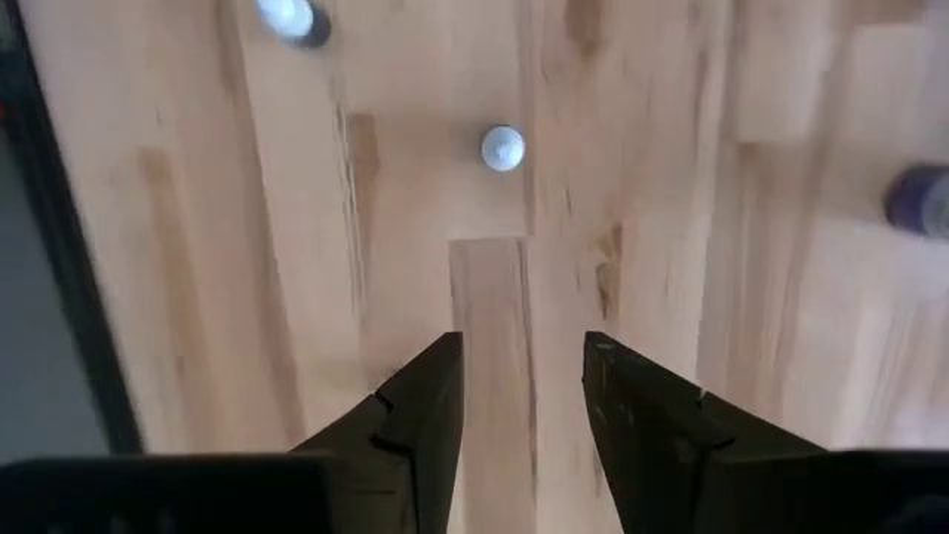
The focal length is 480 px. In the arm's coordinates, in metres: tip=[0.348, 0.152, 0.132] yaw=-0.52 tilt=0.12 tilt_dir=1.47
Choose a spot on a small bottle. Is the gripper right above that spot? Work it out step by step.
Small bottle: at (917, 199)
Where the gripper would land: (516, 239)
Offset right in the image: about 0.194 m
Offset up in the image: about 0.022 m
Image right, in the arm's axes = (cos(yaw), sin(yaw)) = (cos(-0.52), sin(-0.52)) = (0.868, -0.497)
Image up, in the arm's axes = (-sin(yaw), cos(yaw)) = (0.497, 0.868)
Move = offset right * image right + offset up * image up = 0.194 * (0.868, -0.497) + 0.022 * (0.497, 0.868) = (0.179, -0.077) m
Goal = tip + move = (0.348, 0.152) + (0.179, -0.077) = (0.527, 0.075) m
Distance to move = sqrt(0.179^2 + (-0.077)^2) = 0.195 m
Lined up (within 0.02 m)? 0.195 >= 0.02, so no
